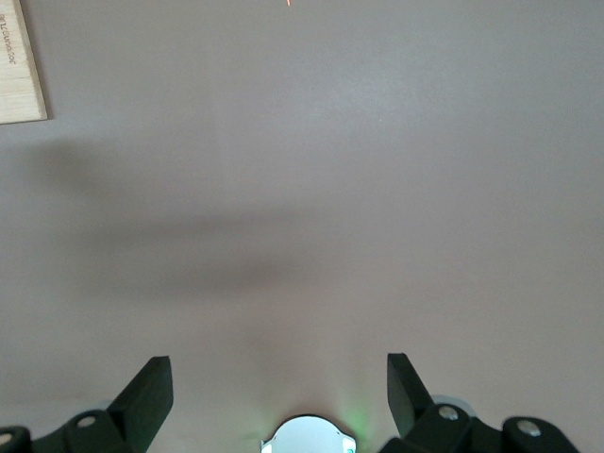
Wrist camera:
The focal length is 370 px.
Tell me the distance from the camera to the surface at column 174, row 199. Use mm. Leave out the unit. 629
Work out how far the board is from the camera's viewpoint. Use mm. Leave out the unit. 577
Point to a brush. Can't see any brush
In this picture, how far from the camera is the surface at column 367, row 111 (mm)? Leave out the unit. 590
